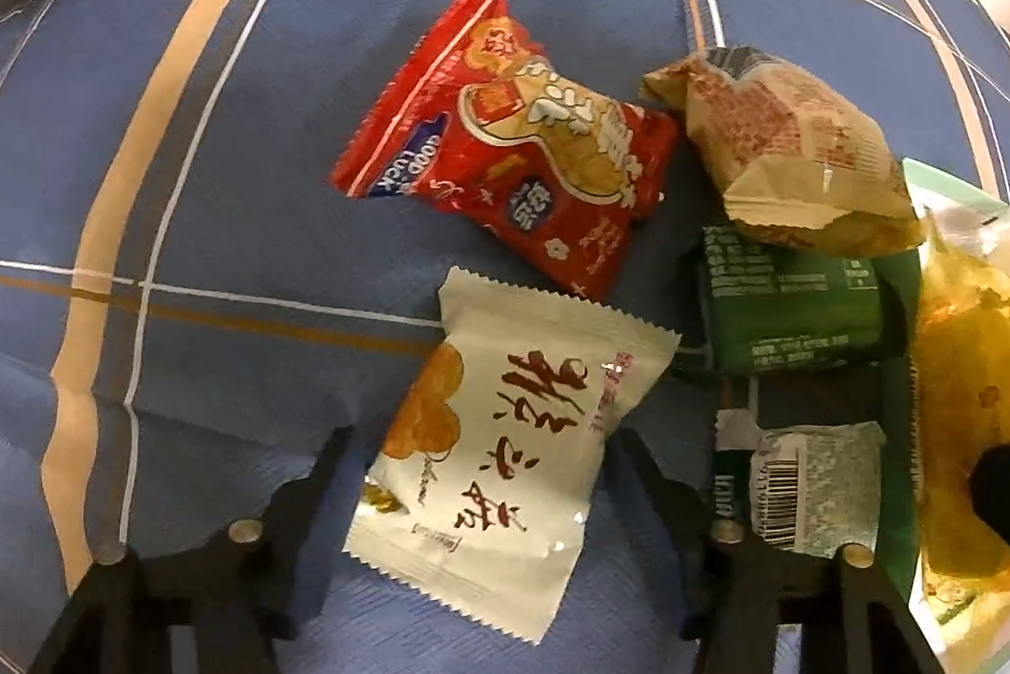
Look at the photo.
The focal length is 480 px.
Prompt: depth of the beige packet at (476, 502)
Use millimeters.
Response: Maybe 109 millimeters.

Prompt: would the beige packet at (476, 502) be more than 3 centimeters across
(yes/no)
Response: yes

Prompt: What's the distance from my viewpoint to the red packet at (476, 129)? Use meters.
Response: Maybe 0.102 meters.

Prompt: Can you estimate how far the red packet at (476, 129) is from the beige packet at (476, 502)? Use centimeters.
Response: The distance is about 8.7 centimeters.

